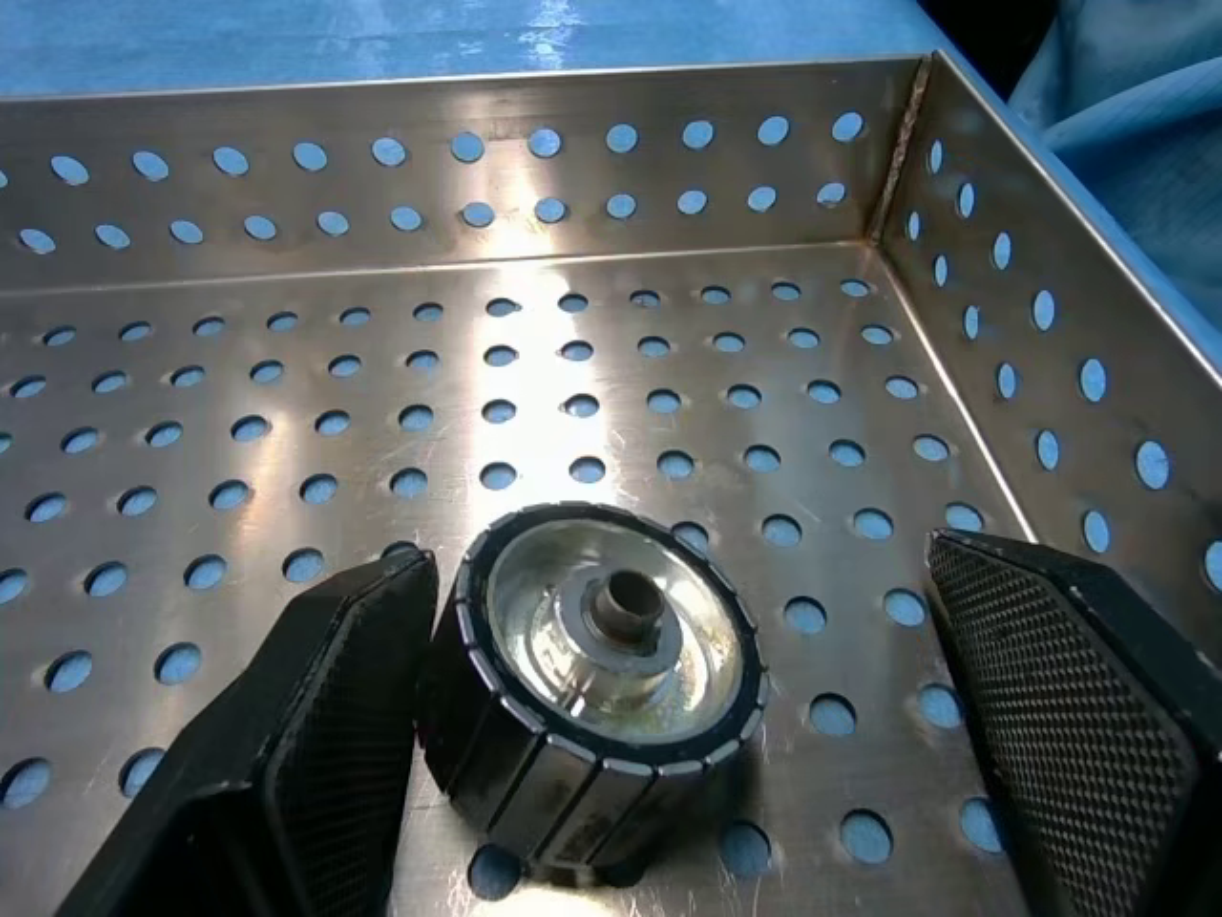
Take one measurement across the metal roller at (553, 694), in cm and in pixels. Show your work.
Actual size ~ 3.9 cm
Edges: (420, 689), (763, 702)
Size in the image = sqrt((763 - 420)**2 + (702 - 689)**2) = 343 px
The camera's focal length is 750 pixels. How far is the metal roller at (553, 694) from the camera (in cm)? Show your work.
Distance from the camera = focal length * actual size / size in the image = 750 * 3.9 / 343 = 8.5 cm
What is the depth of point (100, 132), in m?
0.145
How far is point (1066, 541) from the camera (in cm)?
12.0
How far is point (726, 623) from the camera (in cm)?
9.4
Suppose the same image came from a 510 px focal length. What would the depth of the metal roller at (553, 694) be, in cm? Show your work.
Distance from the camera = focal length * actual size / size in the image = 510 * 3.9 / 343 = 5.8 cm
